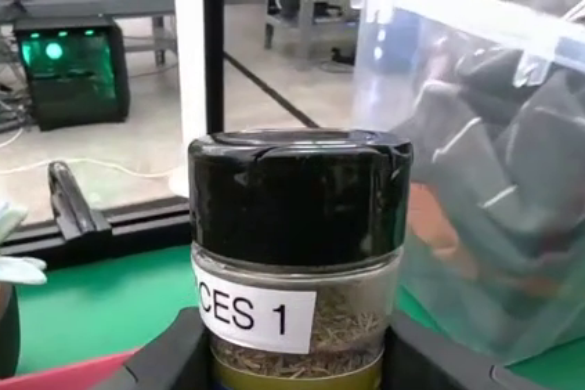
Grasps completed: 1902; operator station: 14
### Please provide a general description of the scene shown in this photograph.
A clear jar with a black lid, containing dried herbs and bearing a white printed label, stands in the foreground between dark gripper fingers. Behind it are a green surface and a translucent plastic container holding grey and orange-brown items. A pale floor and a dark box-shaped object with a green glow are visible in the background.

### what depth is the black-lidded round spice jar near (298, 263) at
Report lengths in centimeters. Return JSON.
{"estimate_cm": 7.4}

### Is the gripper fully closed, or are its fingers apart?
The gripper's fingers are apart, positioned on either side of a jar.

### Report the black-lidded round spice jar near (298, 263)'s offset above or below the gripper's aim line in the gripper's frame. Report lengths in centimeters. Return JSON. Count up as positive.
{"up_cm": 2.9}

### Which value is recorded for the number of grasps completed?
The number of grasps completed is recorded as 1902.

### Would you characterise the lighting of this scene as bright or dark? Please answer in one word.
Bright

